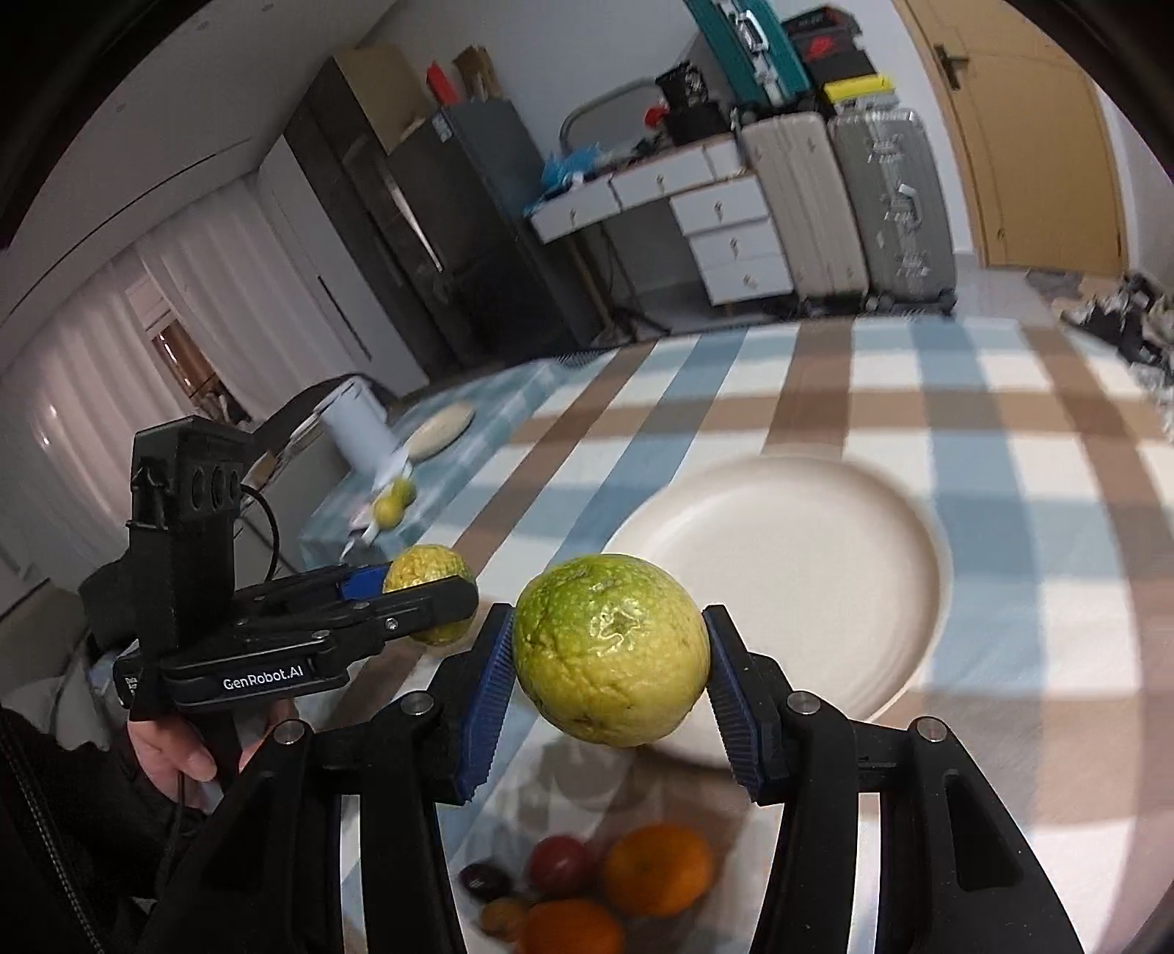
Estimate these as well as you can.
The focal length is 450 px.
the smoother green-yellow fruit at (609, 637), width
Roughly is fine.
about 0.05 metres
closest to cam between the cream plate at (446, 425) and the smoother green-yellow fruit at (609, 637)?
the smoother green-yellow fruit
